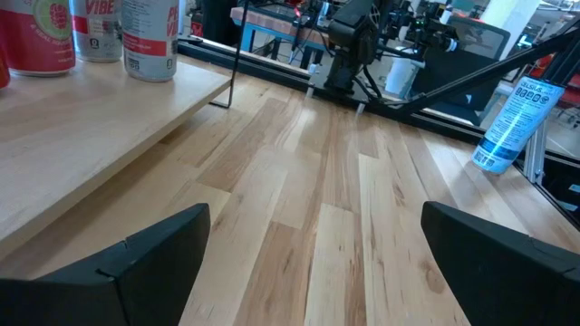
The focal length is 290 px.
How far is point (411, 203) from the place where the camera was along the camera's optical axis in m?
0.354

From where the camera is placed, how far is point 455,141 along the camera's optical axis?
59.3 cm

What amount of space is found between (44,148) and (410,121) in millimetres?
584

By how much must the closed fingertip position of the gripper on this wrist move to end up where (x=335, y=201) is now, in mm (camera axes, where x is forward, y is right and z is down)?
(209, 37, 20)

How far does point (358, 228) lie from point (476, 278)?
0.212m

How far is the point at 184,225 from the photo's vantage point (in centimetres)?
8.6

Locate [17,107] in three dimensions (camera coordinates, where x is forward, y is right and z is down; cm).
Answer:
(23.3, -22.1, -4.7)

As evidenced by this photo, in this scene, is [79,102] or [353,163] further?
[353,163]

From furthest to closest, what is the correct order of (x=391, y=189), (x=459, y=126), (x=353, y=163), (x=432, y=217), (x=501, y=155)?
(x=459, y=126), (x=501, y=155), (x=353, y=163), (x=391, y=189), (x=432, y=217)

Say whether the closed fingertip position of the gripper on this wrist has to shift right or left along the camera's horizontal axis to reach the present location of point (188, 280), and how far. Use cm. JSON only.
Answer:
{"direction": "left", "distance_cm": 4.2}

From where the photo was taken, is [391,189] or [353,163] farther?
[353,163]

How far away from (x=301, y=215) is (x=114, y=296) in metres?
0.231

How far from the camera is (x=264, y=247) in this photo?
24.0 centimetres

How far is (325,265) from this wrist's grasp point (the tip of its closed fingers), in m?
0.145

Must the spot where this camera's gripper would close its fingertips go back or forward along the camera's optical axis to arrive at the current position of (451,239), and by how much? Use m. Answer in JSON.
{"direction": "back", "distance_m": 0.019}

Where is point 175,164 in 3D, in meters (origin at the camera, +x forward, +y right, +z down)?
(0.301, -0.120, -0.001)

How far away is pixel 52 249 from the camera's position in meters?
0.191

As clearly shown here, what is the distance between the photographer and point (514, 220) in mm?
383

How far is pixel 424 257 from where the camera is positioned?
27.9cm

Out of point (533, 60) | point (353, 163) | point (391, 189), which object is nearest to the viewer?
point (391, 189)

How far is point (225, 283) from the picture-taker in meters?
0.204

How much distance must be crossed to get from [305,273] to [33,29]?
1.022 feet

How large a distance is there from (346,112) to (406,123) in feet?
0.449

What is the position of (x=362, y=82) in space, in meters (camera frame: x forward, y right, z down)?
(0.599, 0.145, -0.169)

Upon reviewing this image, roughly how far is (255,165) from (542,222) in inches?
15.65

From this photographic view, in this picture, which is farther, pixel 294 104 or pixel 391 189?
pixel 294 104

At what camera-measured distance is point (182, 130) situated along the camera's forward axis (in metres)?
0.360
